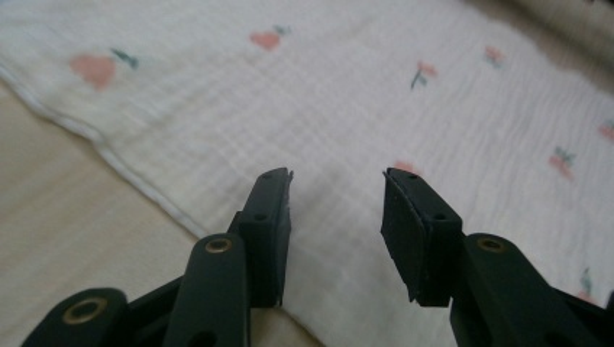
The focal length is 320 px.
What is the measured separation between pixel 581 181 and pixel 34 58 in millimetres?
283

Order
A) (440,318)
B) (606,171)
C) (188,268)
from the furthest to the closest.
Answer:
(606,171), (440,318), (188,268)

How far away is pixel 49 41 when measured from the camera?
129 mm

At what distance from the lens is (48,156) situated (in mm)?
106

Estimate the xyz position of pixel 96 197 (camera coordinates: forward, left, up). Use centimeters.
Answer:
(10.4, 7.1, -0.8)

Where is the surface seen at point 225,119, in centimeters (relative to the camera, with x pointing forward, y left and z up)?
(13.3, 3.5, 2.3)

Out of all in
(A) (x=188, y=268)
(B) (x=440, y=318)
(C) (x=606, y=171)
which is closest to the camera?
(A) (x=188, y=268)

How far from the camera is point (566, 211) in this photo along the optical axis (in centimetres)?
16.9

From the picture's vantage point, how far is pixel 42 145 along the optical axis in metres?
0.108

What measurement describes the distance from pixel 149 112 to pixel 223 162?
0.121 ft

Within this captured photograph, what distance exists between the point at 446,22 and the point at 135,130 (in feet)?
0.752

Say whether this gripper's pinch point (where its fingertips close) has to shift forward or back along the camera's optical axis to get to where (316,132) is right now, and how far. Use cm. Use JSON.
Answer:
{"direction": "forward", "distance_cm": 2.9}

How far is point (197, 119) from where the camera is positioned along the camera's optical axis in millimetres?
130

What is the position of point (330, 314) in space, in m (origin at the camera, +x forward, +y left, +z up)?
(0.107, -0.008, -0.048)

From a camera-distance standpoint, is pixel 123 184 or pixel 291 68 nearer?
pixel 123 184

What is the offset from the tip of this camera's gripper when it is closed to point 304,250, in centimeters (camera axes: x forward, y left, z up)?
(0.2, 1.0, -2.1)

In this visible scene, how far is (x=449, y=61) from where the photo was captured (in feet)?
0.685

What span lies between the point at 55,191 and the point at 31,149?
1.9 centimetres

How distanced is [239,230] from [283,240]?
15 mm

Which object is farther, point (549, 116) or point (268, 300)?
point (549, 116)

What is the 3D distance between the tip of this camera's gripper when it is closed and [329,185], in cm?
1.9

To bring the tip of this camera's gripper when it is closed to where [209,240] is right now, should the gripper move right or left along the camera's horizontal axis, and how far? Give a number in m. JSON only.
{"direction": "left", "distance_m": 0.031}

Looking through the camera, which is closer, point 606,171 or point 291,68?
point 291,68

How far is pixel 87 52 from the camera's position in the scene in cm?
13.2

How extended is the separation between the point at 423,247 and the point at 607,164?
216 mm

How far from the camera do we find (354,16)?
0.203 meters

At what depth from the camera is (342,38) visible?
0.186 m
